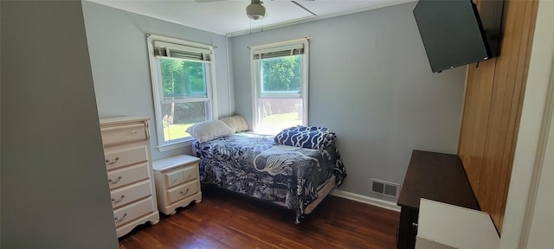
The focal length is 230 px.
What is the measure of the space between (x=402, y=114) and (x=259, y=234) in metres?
1.99

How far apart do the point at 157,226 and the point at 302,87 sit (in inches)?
94.7

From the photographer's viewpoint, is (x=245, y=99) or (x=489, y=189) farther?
(x=245, y=99)

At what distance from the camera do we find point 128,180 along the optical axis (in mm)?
2227

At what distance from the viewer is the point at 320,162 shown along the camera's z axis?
99.3 inches

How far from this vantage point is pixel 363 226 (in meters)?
2.34

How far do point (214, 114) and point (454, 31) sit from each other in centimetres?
311

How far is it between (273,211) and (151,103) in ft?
6.61

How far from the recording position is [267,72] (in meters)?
3.53

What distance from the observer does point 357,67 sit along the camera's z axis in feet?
8.95

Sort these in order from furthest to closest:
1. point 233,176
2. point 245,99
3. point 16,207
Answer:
point 245,99 → point 233,176 → point 16,207

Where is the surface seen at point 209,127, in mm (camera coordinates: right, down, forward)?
(-951, 43, 3215)

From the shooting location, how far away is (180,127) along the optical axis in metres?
3.22

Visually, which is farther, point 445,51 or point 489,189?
point 445,51

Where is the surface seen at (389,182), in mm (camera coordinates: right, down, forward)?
(1326, 691, 2684)

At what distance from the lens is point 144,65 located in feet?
8.98

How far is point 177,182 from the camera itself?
2.65 meters

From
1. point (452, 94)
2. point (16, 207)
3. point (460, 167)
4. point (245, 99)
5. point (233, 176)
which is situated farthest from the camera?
point (245, 99)

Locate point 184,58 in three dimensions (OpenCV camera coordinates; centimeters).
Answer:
(-126, -91, 311)

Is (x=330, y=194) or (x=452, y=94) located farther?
(x=330, y=194)

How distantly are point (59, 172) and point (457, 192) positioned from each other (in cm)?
195

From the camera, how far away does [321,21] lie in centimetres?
289

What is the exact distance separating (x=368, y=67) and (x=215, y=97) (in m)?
2.25
